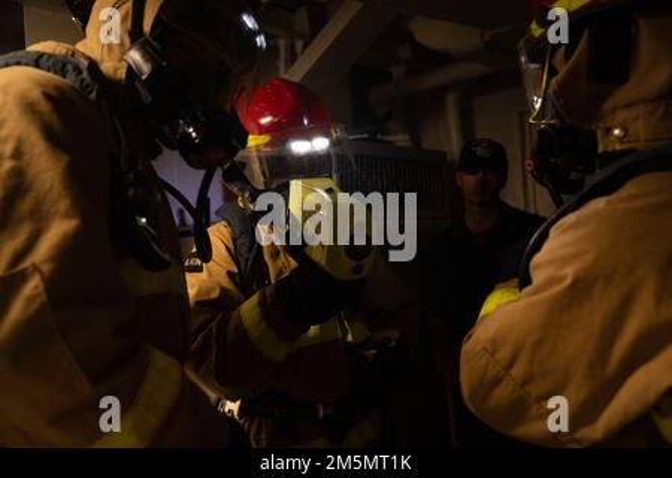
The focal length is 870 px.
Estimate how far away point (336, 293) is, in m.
1.99
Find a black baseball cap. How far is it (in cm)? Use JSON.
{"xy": [483, 157], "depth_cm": 320.7}
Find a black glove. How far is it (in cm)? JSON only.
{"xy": [314, 293], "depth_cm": 197.4}
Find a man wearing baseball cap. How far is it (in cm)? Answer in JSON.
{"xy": [480, 257], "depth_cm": 309.1}
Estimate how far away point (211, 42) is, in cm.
177.0
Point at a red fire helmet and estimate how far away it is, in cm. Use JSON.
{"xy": [287, 135], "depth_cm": 246.5}
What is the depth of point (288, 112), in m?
2.54
